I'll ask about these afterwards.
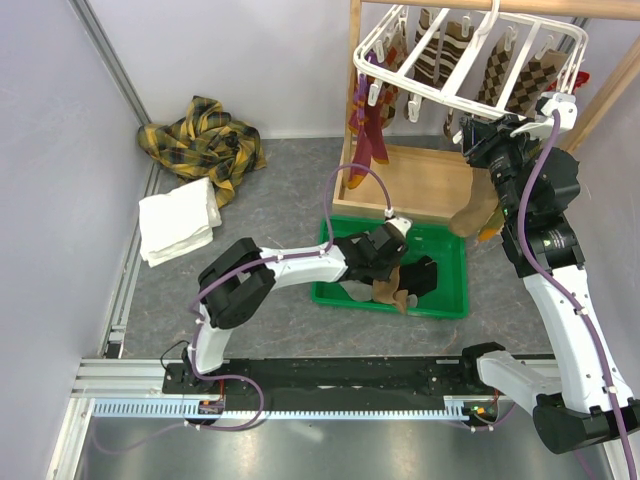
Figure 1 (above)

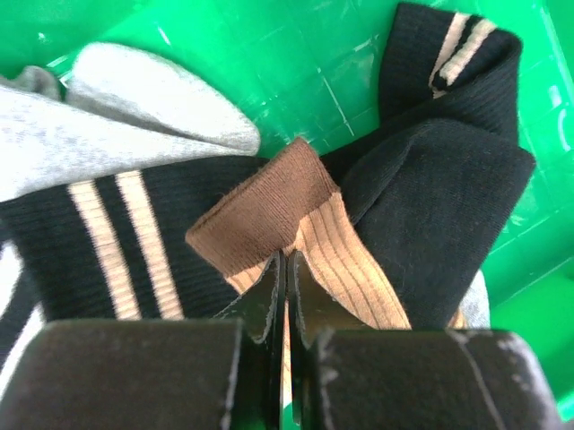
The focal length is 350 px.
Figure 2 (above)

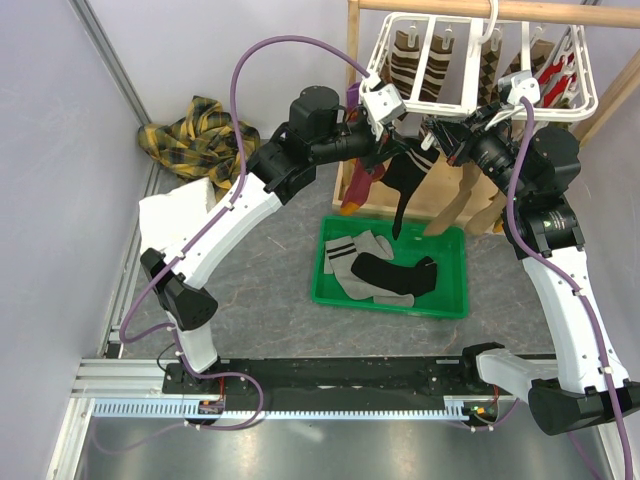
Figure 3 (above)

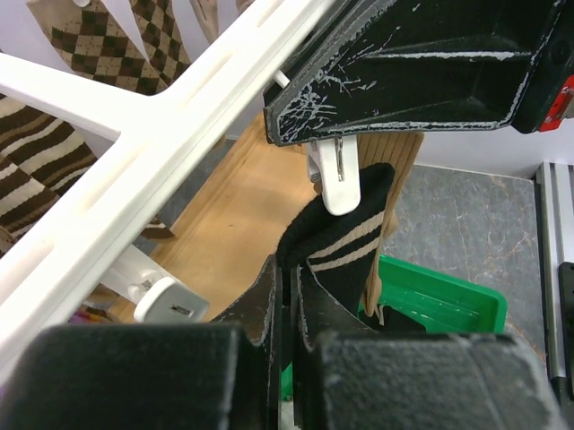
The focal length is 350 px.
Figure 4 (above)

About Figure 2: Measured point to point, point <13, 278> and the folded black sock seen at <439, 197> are 18 cm apart.
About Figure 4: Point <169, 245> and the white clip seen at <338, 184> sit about 54 cm from each other.
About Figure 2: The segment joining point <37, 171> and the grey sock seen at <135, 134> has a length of 4 cm.
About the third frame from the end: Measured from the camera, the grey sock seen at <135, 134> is 14 cm away.
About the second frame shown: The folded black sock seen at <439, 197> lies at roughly 15 cm from the camera.
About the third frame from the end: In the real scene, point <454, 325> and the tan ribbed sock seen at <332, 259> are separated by 7 cm, point to point.
